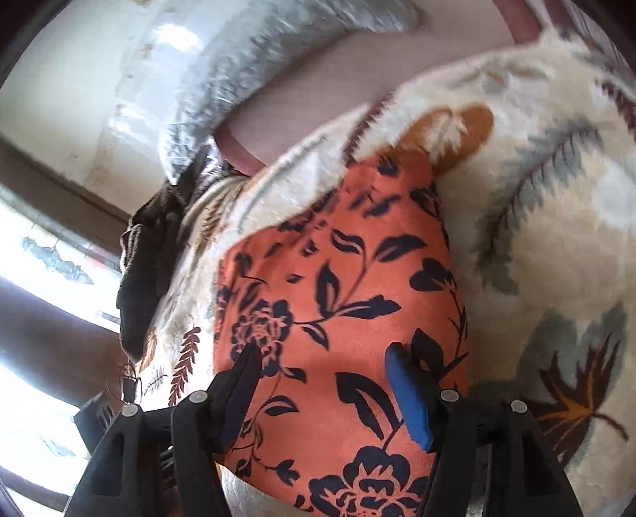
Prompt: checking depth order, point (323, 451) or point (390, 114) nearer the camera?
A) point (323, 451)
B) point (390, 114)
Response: A

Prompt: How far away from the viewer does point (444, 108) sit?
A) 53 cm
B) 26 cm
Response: B

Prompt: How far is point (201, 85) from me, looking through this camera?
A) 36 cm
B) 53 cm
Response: A

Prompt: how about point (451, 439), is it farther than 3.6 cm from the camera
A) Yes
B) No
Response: A

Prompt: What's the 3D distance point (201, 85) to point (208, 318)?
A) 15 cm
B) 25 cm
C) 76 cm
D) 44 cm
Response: D

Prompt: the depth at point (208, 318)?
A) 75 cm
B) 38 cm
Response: B

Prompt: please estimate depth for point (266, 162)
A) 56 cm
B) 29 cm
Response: A

